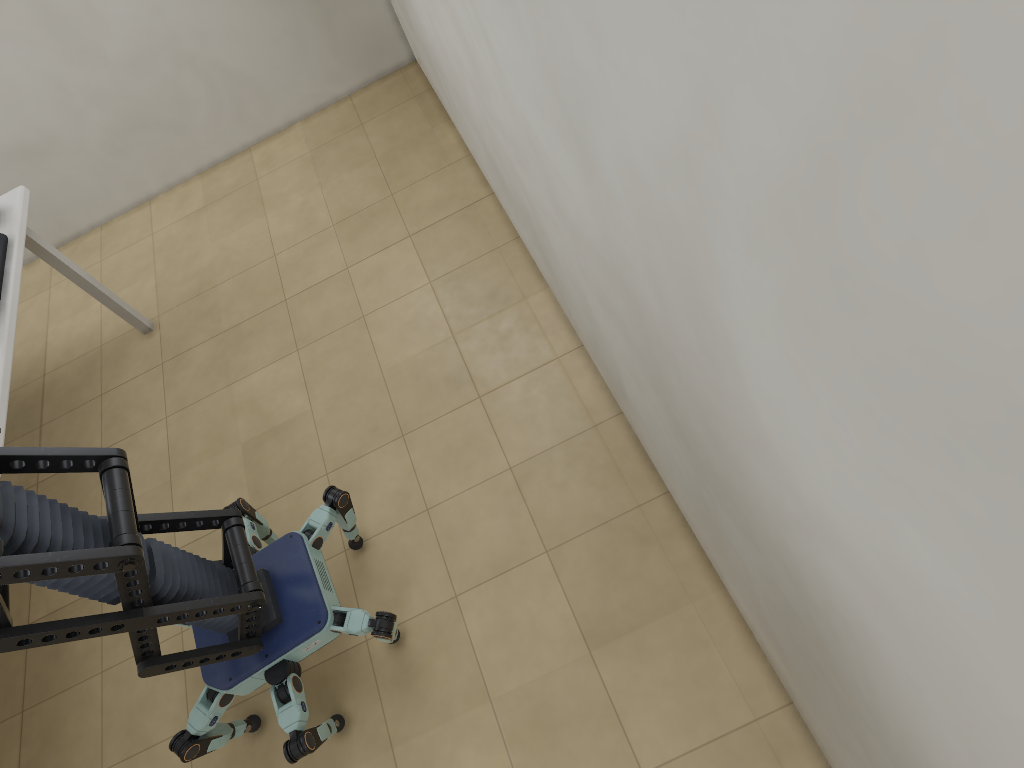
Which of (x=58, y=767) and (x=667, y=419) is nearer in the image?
(x=667, y=419)

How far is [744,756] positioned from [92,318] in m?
3.21

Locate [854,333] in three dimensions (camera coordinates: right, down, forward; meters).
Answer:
(0.232, -0.034, 0.438)

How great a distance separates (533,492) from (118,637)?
58.45 inches

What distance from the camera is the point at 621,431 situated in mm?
2020

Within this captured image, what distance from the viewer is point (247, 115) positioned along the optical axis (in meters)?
3.30

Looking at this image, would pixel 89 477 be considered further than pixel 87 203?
No

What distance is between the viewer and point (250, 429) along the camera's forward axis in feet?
8.04

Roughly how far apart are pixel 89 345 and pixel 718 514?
9.630 ft

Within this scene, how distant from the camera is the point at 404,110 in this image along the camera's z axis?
10.493ft

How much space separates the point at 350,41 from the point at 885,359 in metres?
3.42

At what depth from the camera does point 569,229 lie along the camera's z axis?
134.7 centimetres

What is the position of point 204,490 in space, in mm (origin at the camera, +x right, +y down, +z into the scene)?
(-1128, 391, 2368)

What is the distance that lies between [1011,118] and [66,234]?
4139 millimetres

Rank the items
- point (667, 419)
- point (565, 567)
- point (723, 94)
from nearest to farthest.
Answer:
point (723, 94), point (667, 419), point (565, 567)

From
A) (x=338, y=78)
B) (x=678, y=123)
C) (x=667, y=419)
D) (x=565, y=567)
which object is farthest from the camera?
(x=338, y=78)

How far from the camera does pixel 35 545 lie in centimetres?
112.3

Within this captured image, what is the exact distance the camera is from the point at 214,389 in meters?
2.61

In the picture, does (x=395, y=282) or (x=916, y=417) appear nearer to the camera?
(x=916, y=417)

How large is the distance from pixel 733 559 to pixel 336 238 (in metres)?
2.19

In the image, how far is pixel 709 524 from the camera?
4.793ft

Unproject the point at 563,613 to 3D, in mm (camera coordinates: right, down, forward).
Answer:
(143, 639, 1797)

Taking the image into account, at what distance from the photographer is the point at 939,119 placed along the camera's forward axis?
0.28 meters
